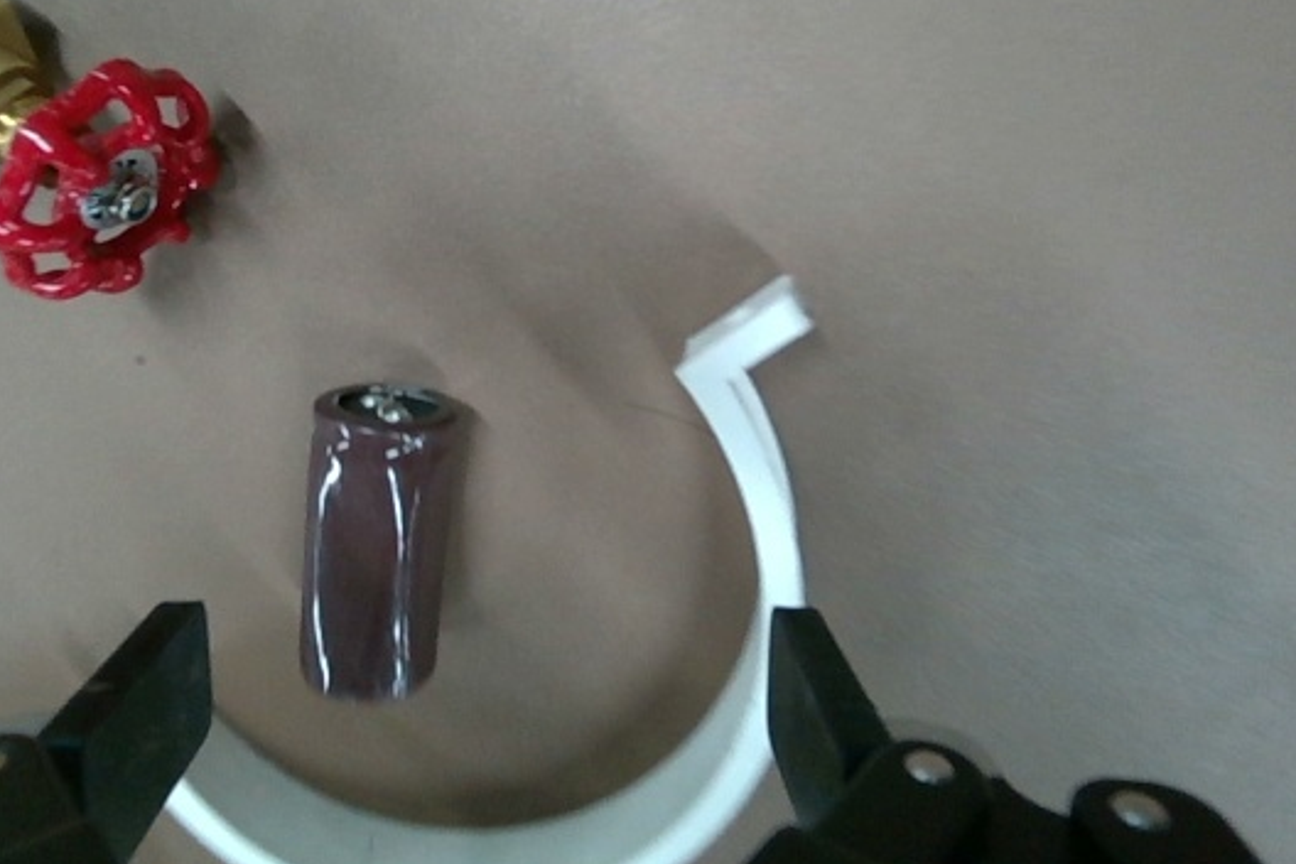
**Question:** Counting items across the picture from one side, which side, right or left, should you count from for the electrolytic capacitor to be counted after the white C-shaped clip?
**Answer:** right

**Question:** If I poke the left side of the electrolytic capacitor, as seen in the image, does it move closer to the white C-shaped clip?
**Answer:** yes

